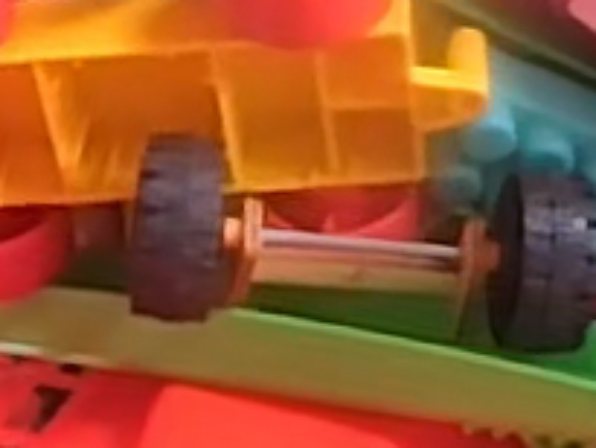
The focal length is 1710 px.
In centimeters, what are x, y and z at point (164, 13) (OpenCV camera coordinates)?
(-2.3, -3.6, 28.8)

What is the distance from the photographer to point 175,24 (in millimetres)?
287

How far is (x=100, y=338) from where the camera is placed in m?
0.31

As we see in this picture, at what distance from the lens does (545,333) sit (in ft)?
0.93

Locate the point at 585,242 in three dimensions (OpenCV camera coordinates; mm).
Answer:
(47, 3, 281)

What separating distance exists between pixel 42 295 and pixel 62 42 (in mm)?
49

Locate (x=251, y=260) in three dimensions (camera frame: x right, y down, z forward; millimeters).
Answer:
(-8, 6, 285)

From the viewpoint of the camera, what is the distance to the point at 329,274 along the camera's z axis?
29.6 cm

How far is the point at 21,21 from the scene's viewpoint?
0.29 m

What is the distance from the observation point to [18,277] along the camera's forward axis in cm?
30.9

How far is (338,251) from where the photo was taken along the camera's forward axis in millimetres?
295

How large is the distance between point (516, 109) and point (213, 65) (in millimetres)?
54

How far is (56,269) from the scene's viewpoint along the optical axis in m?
0.31

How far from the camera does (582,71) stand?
0.31 m
